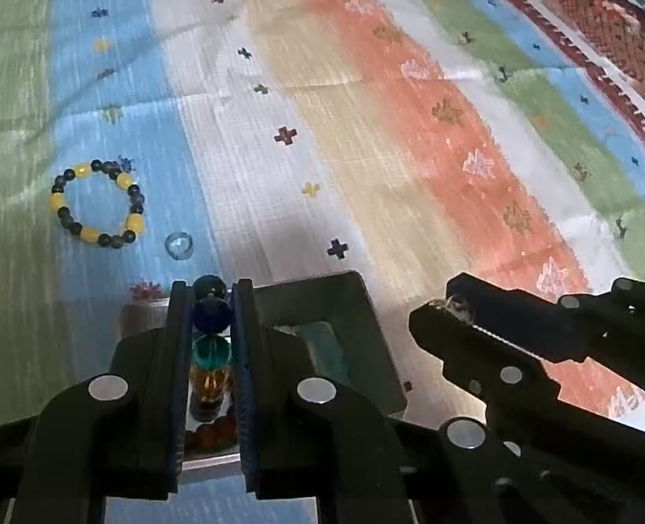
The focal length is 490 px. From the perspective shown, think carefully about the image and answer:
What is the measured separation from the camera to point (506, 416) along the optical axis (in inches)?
4.97

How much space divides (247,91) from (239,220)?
146 mm

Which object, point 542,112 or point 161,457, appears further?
point 542,112

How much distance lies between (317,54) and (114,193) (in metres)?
0.266

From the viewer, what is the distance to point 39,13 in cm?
42.2

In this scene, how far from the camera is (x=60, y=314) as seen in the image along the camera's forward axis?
0.933ft

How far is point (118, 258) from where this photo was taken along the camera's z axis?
0.320m

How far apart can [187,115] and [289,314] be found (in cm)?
20.7

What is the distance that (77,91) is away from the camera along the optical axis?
383 millimetres

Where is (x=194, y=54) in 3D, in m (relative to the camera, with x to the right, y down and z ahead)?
(-0.122, -0.204, 0.436)

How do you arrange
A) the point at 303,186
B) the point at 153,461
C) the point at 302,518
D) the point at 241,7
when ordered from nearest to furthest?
the point at 153,461 → the point at 302,518 → the point at 303,186 → the point at 241,7

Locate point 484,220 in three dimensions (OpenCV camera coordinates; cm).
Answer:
(14.8, -3.2, 42.2)

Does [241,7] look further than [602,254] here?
Yes

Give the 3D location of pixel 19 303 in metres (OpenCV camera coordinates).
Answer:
(-0.197, 0.035, 0.277)

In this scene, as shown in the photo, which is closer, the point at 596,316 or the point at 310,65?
the point at 596,316

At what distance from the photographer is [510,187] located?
17.93 inches

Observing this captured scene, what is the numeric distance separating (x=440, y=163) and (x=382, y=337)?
237 mm

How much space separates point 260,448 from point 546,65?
0.701m

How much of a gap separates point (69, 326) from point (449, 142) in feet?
1.238

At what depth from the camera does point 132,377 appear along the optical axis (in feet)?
0.275

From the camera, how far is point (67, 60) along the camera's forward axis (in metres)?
0.399

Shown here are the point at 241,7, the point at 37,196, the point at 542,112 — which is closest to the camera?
the point at 37,196

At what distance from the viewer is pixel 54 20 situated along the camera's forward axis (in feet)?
1.385
